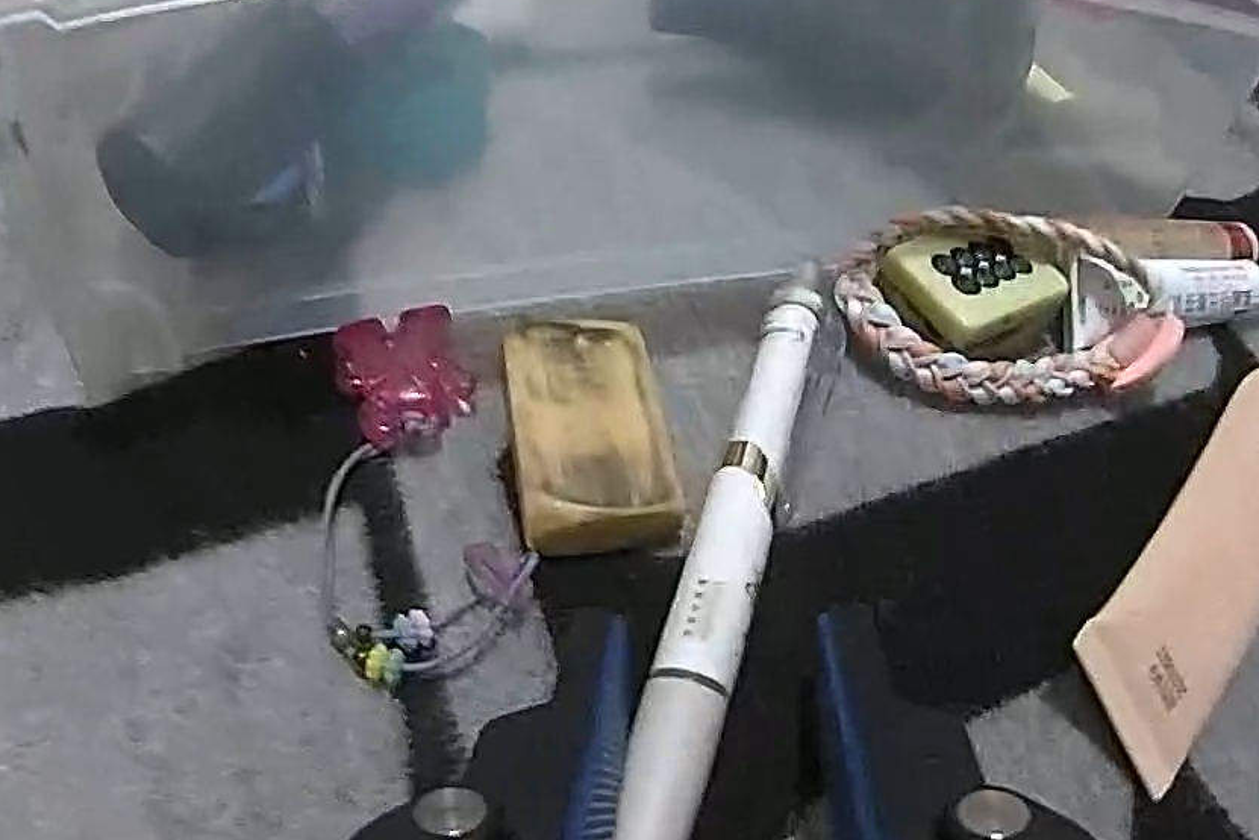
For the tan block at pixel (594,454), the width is 0.026 meters.
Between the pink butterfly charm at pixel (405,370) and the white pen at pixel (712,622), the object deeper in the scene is the pink butterfly charm.
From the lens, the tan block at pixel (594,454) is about 0.140 meters away.
